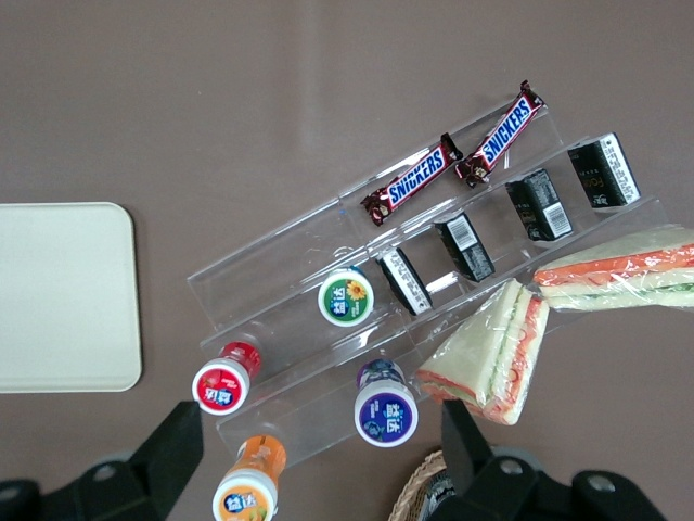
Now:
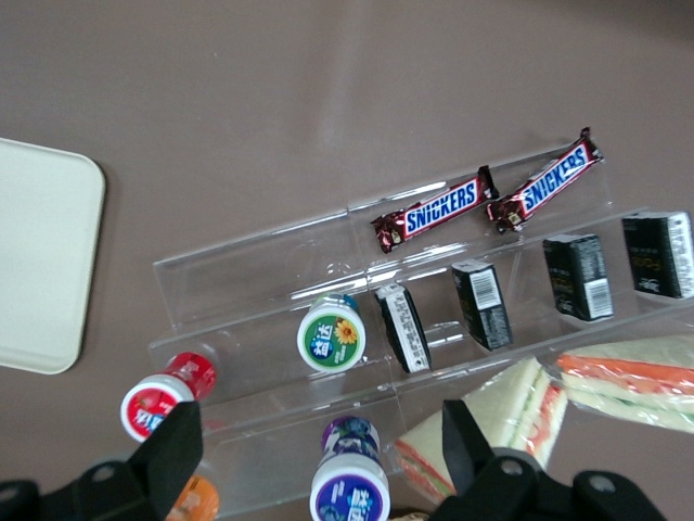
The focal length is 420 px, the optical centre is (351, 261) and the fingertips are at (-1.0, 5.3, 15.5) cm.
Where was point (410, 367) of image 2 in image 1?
[415, 310]
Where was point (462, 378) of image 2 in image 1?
[460, 308]
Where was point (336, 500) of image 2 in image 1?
[375, 416]
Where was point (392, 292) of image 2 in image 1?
[387, 253]
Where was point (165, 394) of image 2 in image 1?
[224, 372]
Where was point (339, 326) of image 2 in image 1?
[349, 287]
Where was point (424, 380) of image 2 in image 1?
[429, 317]
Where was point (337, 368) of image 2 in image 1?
[356, 321]
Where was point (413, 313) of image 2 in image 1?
[408, 265]
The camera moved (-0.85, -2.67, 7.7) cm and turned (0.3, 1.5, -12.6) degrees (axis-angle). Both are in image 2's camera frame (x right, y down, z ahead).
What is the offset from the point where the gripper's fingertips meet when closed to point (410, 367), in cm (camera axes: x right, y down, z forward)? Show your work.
In image 1: (415, 310)
Lens distortion: small
Without the rotation = (415, 310) rotated by (-0.3, -1.5, 12.6) degrees = (392, 324)
Disparity in y = 324 - 367 = -43 px
Pixels from centre = 324 - 261 = 63 px
Depth = (focal length * move down - pixels from centre * move ahead) / disparity = (420 * (-2.67) - 63 * 7.7) / (-43) = (-1121.4 - 485.1) / (-43) = -1606.5 / (-43) = 37.4 cm
Right of the camera = (x - centre x) * depth / focal length = (410 - 351) * 37.4 / 420 = 5.3 cm
Down from the camera = (y - centre y) * depth / focal length = (367 - 261) * 37.4 / 420 = 9.4 cm
Offset = (right, down, depth) - fingertips = (5.3, 9.4, 37.4) - (-1.0, 5.3, 15.5) = (6.3, 4.1, 21.9) cm
Between the fingers? no
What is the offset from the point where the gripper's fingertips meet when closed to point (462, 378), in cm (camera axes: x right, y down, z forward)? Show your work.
In image 1: (460, 308)
Lens distortion: small
Without the rotation = (460, 308) rotated by (-0.3, -1.5, 12.6) degrees = (435, 331)
Disparity in y = 331 - 378 = -47 px
Pixels from centre = 331 - 261 = 70 px
Depth = (focal length * move down - pixels from centre * move ahead) / disparity = (420 * (-2.67) - 70 * 7.7) / (-47) = (-1121.4 - 539) / (-47) = -1660.4 / (-47) = 35.3 cm
Right of the camera = (x - centre x) * depth / focal length = (462 - 351) * 35.3 / 420 = 9.3 cm
Down from the camera = (y - centre y) * depth / focal length = (378 - 261) * 35.3 / 420 = 9.8 cm
Offset = (right, down, depth) - fingertips = (9.3, 9.8, 35.3) - (-1.0, 5.3, 15.5) = (10.3, 4.5, 19.8) cm
Between the fingers? no
